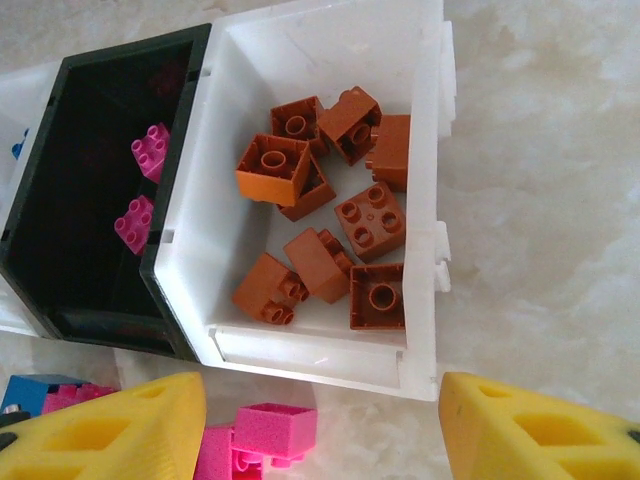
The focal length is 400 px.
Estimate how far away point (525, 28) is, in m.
0.230
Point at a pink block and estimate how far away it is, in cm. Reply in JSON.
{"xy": [276, 430], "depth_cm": 18.5}
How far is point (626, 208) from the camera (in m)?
0.185
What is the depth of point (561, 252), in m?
0.190
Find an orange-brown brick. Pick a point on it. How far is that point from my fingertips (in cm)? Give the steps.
Where the fingertips would meet: at (322, 392), depth ≈ 9.3 cm
Orange-brown brick: at (267, 295), depth ≈ 20.2 cm
Forward = object depth - fingertip depth = 20.2 - 9.3 = 10.9 cm
Right of the fingertips ≈ -2.8 cm
Down from the fingertips ≈ -0.9 cm
Straight-line distance = √(forward² + right² + down²) = √(10.9² + (-2.8)² + (-0.9)²) = 11.3 cm
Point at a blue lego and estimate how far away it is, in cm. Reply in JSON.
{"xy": [27, 390], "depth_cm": 24.9}
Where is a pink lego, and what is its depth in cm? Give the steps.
Position in the image: (132, 227)
Opposite edges: (126, 244), (142, 195)
Span in pixels = √((142 - 126)² + (244 - 195)²) = 52 px
Physical span ≈ 3.7 cm
Depth = focal length × physical span / span in pixels = 400 × 3.7 / 52 = 28.5 cm
